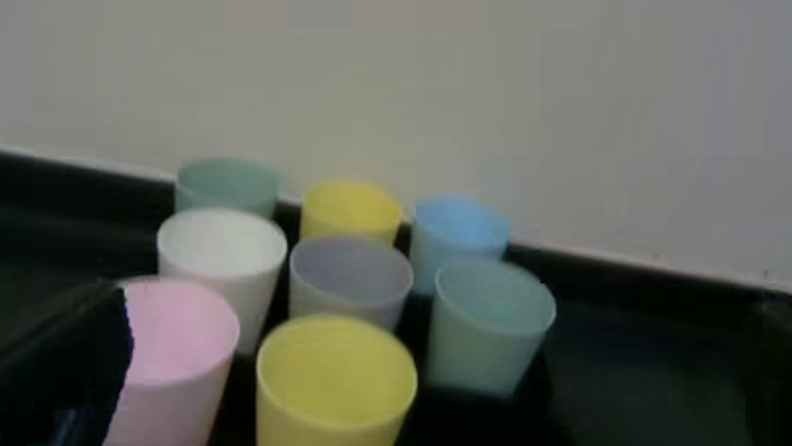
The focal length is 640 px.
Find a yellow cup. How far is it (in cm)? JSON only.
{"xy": [337, 373], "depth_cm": 33.2}
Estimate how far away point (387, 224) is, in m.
0.48
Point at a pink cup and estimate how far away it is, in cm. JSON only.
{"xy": [183, 320], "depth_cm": 33.2}
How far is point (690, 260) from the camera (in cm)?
56.6
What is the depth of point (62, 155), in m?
0.52
